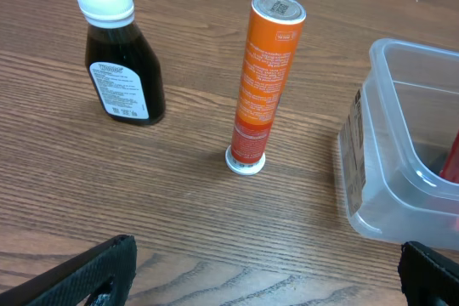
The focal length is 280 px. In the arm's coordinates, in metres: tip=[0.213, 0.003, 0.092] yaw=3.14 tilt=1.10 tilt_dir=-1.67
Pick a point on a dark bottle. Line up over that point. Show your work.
Dark bottle: at (121, 60)
Spot straight below the gripper: (234, 299)
Error right in the image ≈ -0.093 m
Error up in the image ≈ 0.133 m
Image right, in the arm's axes = (cos(yaw), sin(yaw)) = (cos(3.14), sin(3.14)) = (-1.000, 0.002)
Image up, in the arm's axes = (-sin(yaw), cos(yaw)) = (-0.002, -1.000)
Move = error right × image right + error up × image up = -0.093 × (-1.000, 0.002) + 0.133 × (-0.002, -1.000) = (0.093, -0.133) m
Goal = tip + move = (0.213, 0.003) + (0.093, -0.133) = (0.306, -0.130) m
Distance to move = √(0.093² + (-0.133)²) = 0.162 m
Already lined up (within 0.02 m)? 0.162 ≥ 0.02, so no
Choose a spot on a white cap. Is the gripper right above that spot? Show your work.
White cap: at (108, 13)
Spot straight below the gripper: (234, 299)
Error right in the image ≈ -0.095 m
Error up in the image ≈ 0.135 m
Image right, in the arm's axes = (cos(yaw), sin(yaw)) = (cos(3.14), sin(3.14)) = (-1.000, 0.002)
Image up, in the arm's axes = (-sin(yaw), cos(yaw)) = (-0.002, -1.000)
Move = error right × image right + error up × image up = -0.095 × (-1.000, 0.002) + 0.135 × (-0.002, -1.000) = (0.095, -0.135) m
Goal = tip + move = (0.213, 0.003) + (0.095, -0.135) = (0.308, -0.132) m
Distance to move = √(0.095² + (-0.135)²) = 0.165 m
Lined up (within 0.02 m)? 0.165 ≥ 0.02, so no
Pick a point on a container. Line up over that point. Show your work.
Container: at (427, 82)
Spot straight below the gripper: (234, 299)
Error right in the image ≈ 0.143 m
Error up in the image ≈ 0.156 m
Image right, in the arm's axes = (cos(yaw), sin(yaw)) = (cos(3.14), sin(3.14)) = (-1.000, 0.002)
Image up, in the arm's axes = (-sin(yaw), cos(yaw)) = (-0.002, -1.000)
Move = error right × image right + error up × image up = 0.143 × (-1.000, 0.002) + 0.156 × (-0.002, -1.000) = (-0.143, -0.156) m
Goal = tip + move = (0.213, 0.003) + (-0.143, -0.156) = (0.070, -0.153) m
Distance to move = √((-0.143)² + (-0.156)²) = 0.212 m
Already lined up (within 0.02 m)? 0.212 ≥ 0.02, so no
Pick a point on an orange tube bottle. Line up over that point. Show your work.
Orange tube bottle: at (278, 15)
Spot straight below the gripper: (234, 299)
Error right in the image ≈ 0.000 m
Error up in the image ≈ 0.100 m
Image right, in the arm's axes = (cos(yaw), sin(yaw)) = (cos(3.14), sin(3.14)) = (-1.000, 0.002)
Image up, in the arm's axes = (-sin(yaw), cos(yaw)) = (-0.002, -1.000)
Move = error right × image right + error up × image up = 0.000 × (-1.000, 0.002) + 0.100 × (-0.002, -1.000) = (0.000, -0.100) m
Goal = tip + move = (0.213, 0.003) + (0.000, -0.100) = (0.213, -0.097) m
Distance to move = √(0.000² + (-0.100)²) = 0.100 m
Already lined up (within 0.02 m)? 0.100 ≥ 0.02, so no
